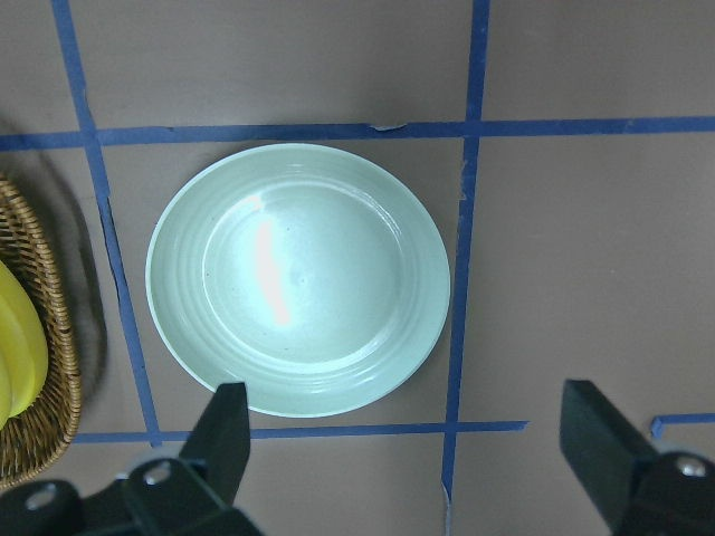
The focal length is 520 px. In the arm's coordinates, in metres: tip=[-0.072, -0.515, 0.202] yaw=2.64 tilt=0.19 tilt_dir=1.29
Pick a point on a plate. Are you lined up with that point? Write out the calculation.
Plate: pixel (298, 267)
Where the gripper would land: (377, 213)
Gap right in the picture: about -0.054 m
Gap up in the picture: about -0.037 m
Picture right, in the arm's axes = (cos(yaw), sin(yaw)) = (cos(2.64), sin(2.64)) = (-0.877, 0.481)
Picture up, in the arm's axes = (-sin(yaw), cos(yaw)) = (-0.481, -0.877)
Move = gap right * picture right + gap up * picture up = -0.054 * (-0.877, 0.481) + (-0.037) * (-0.481, -0.877) = (0.065, 0.006) m
Goal = tip + move = (-0.072, -0.515) + (0.065, 0.006) = (-0.007, -0.509) m
Length of the move = sqrt(0.065^2 + 0.006^2) = 0.065 m
Lined up (within 0.02 m)? 0.065 >= 0.02, so no
